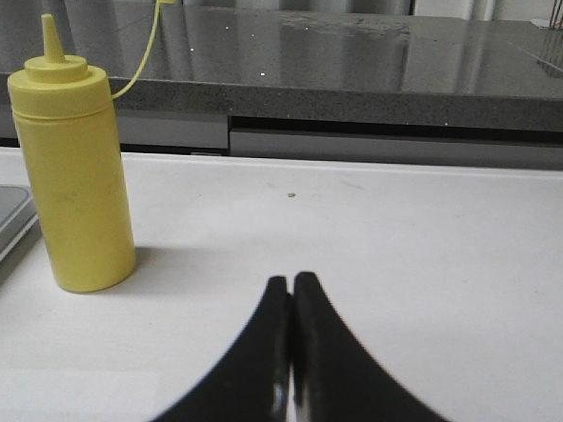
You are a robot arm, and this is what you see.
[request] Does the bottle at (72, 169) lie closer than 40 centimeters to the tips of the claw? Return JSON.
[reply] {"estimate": true}
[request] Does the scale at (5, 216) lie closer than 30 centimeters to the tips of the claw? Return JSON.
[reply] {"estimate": false}
